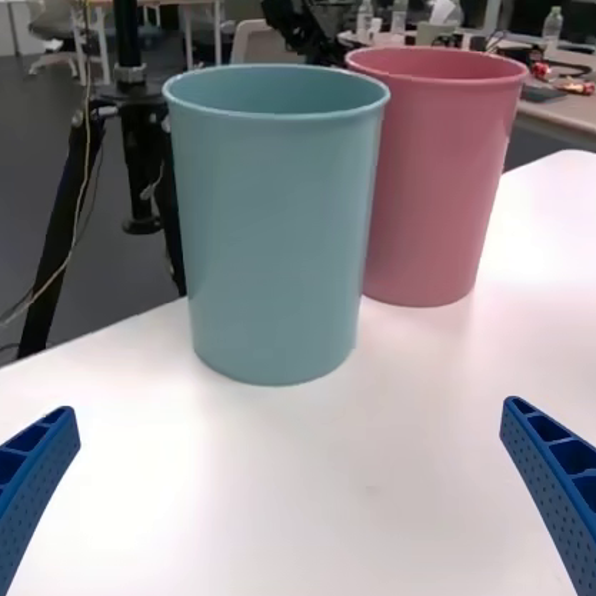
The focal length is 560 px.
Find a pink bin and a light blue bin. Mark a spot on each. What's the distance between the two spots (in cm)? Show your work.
Pink bin: pixel (433, 173), depth: about 48.2 cm
Light blue bin: pixel (276, 222), depth: about 37.6 cm
Offset across the image: about 14.0 cm
Depth offset = 48.2 - 37.6 = 10.6 cm
Total distance = sqrt(offset across the image^2 + depth offset^2) = sqrt(14.0^2 + 10.6^2) = 17.6 cm
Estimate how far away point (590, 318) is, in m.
0.55
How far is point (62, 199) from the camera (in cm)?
79.1
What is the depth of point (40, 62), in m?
5.41
